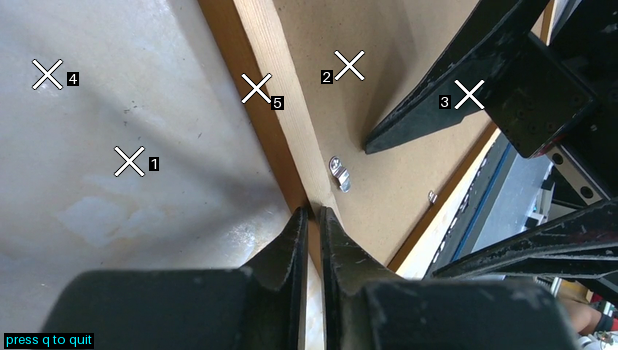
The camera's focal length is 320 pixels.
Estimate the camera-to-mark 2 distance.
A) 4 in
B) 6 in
B
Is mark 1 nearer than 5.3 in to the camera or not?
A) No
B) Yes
B
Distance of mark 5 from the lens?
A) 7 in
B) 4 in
B
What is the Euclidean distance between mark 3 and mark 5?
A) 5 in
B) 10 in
A
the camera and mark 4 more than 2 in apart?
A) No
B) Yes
B
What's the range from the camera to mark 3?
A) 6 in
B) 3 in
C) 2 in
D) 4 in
A
